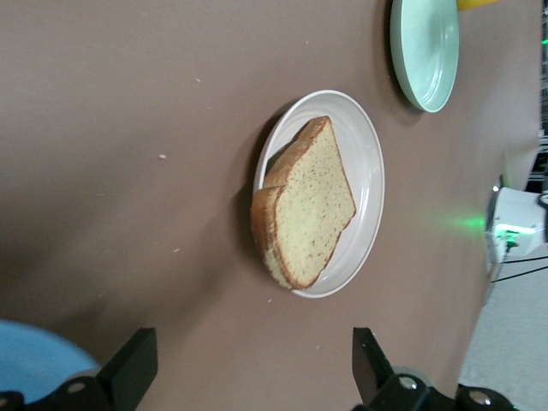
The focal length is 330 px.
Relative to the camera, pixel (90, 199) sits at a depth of 7.8 inches.
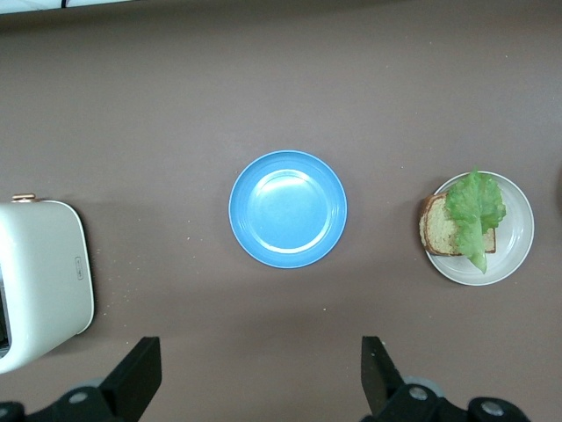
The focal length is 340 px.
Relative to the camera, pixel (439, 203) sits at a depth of 22.0 inches.
